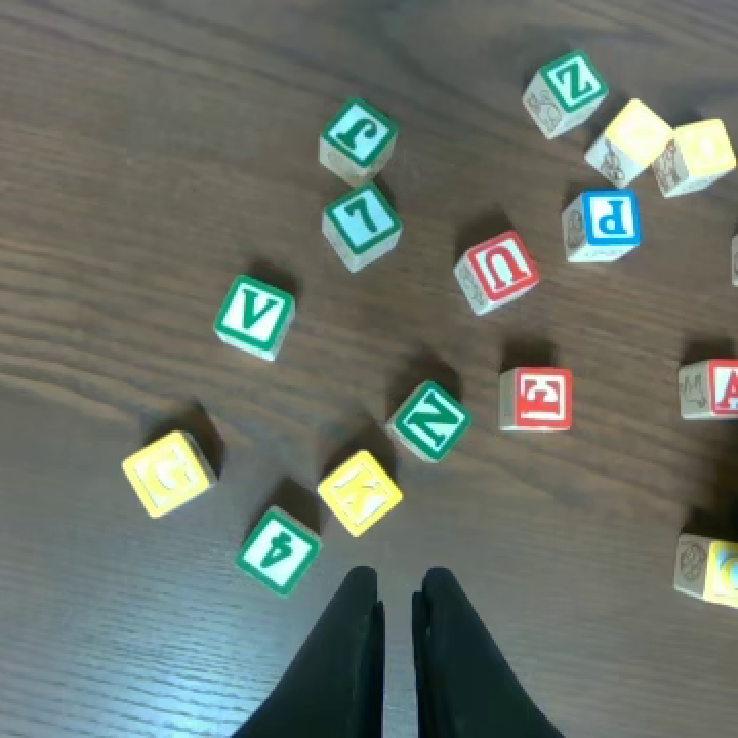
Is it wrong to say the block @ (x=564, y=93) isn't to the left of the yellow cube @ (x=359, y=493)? no
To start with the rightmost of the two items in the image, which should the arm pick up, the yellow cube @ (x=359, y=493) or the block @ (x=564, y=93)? the block
